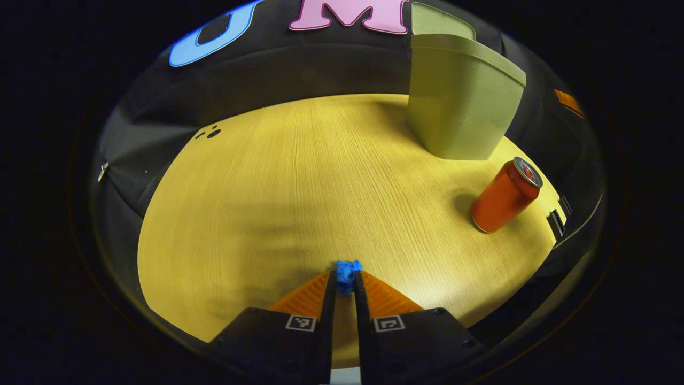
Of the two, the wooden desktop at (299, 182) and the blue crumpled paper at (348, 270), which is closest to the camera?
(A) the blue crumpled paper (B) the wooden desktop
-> A
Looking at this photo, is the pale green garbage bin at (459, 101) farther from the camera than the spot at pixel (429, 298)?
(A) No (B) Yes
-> B
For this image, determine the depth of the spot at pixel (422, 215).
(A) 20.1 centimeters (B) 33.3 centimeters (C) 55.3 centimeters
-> A
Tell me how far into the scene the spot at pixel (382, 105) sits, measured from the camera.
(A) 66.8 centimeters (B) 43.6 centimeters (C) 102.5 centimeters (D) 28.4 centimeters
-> B
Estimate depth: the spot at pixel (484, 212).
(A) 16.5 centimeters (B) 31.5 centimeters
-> A
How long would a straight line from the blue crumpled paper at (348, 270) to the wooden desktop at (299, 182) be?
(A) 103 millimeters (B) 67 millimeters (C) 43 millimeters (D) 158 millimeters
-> D
